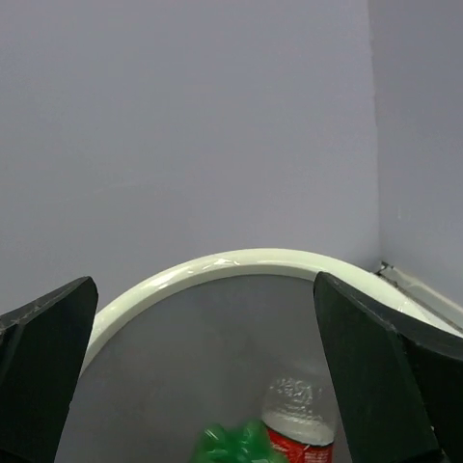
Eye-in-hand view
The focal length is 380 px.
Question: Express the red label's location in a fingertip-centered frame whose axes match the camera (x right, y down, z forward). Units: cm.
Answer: (6.0, 15.0, 15.6)

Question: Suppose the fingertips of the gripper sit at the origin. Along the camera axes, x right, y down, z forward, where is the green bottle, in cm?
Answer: (2.6, 13.7, 13.3)

